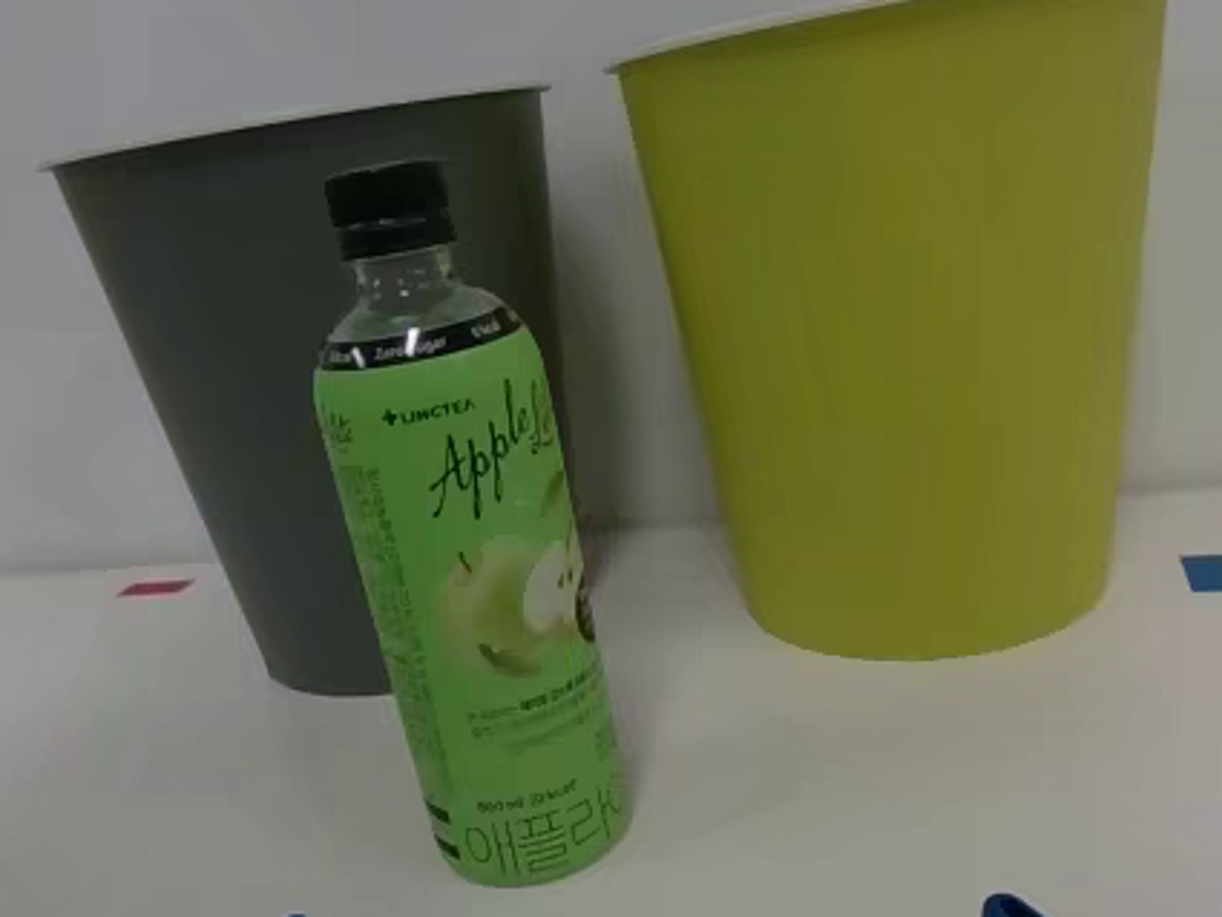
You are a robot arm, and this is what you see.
In the real world, the longest dimension of the green plastic bottle at [475, 553] is about 20.7 centimetres.
The true width of the green plastic bottle at [475, 553] is 6.2 centimetres.
Between the green plastic bottle at [475, 553] and the light green bin at [901, 309], the object deeper in the scene is the light green bin.
